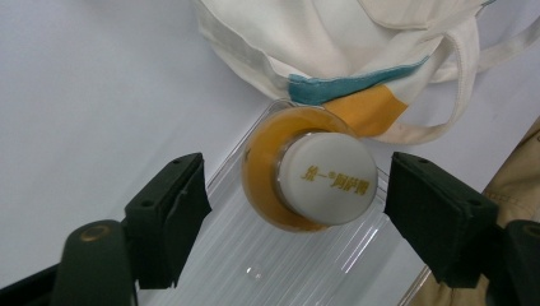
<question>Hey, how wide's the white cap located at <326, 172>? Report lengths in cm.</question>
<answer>3.2cm.</answer>
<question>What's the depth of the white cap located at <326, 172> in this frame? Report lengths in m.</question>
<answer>0.084m.</answer>
